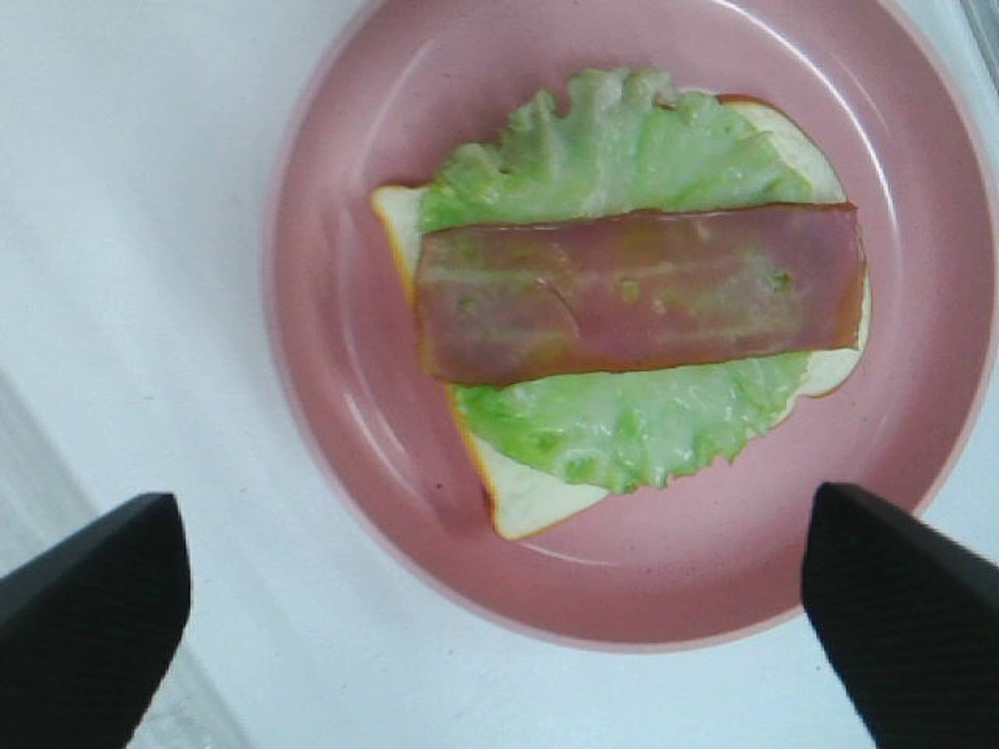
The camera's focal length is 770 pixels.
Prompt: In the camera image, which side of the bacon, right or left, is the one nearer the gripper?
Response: left

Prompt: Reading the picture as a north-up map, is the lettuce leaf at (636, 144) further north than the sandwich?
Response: yes

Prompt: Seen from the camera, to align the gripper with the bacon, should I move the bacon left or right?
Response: left

